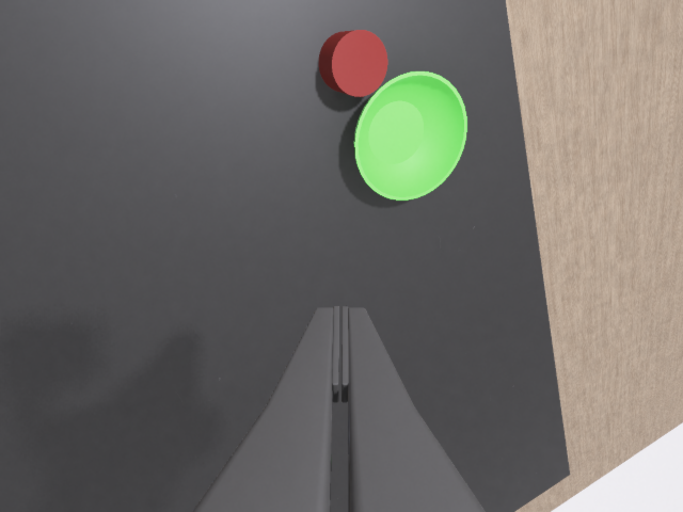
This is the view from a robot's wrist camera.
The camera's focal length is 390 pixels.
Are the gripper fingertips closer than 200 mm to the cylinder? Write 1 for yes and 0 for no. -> 0
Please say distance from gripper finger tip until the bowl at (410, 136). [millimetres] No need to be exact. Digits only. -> 310
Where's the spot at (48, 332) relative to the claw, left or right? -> left
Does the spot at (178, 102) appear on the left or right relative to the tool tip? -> left
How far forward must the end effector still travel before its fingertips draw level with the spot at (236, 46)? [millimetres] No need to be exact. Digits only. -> 262
